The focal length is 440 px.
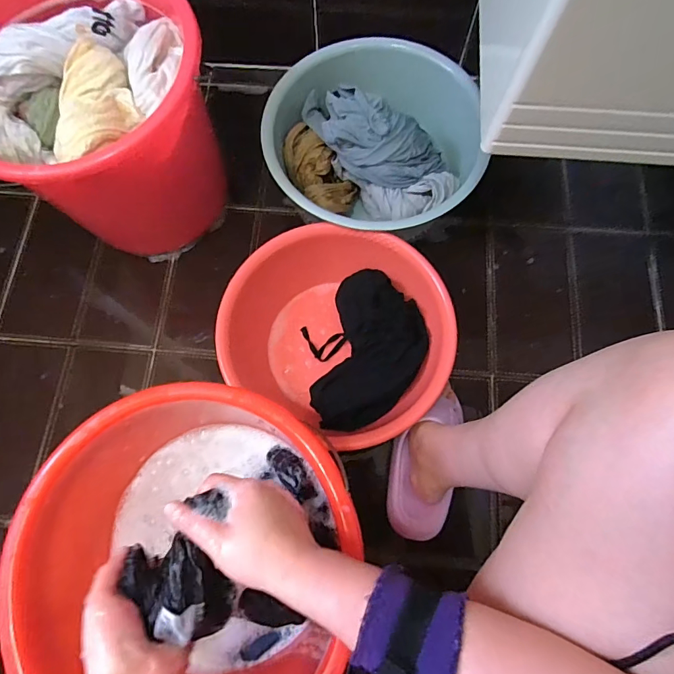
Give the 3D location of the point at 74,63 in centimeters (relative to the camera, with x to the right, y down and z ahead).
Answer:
(-35.2, -36.6, 58.2)

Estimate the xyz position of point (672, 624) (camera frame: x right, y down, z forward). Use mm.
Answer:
(194, 166, 252)

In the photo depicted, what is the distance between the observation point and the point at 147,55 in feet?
1.958

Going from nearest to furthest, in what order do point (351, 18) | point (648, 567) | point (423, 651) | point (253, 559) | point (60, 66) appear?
point (648, 567) < point (423, 651) < point (253, 559) < point (60, 66) < point (351, 18)

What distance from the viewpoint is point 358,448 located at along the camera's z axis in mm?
618

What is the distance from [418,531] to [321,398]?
0.239m

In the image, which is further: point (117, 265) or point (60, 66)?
point (117, 265)

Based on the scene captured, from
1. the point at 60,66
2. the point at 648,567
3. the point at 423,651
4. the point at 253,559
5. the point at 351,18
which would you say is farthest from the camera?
the point at 351,18

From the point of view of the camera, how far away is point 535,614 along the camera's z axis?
12.30 inches

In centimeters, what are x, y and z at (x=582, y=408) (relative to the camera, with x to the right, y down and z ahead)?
(17.3, 5.0, 30.7)

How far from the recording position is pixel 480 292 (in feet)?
2.729

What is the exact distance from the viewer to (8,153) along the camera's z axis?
0.584m

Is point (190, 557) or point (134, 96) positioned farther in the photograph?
point (134, 96)

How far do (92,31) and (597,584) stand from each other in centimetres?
82.7

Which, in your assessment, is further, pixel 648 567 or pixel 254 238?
pixel 254 238

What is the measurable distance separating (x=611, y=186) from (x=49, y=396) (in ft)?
3.769

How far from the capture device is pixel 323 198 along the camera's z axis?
775mm

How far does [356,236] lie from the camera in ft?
2.322

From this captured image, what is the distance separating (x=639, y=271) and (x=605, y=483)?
2.326ft

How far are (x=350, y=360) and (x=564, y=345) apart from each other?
39.6 centimetres

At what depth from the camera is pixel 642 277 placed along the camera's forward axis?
0.816 m

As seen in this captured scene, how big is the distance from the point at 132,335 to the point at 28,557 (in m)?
0.497

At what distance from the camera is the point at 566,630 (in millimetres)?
295
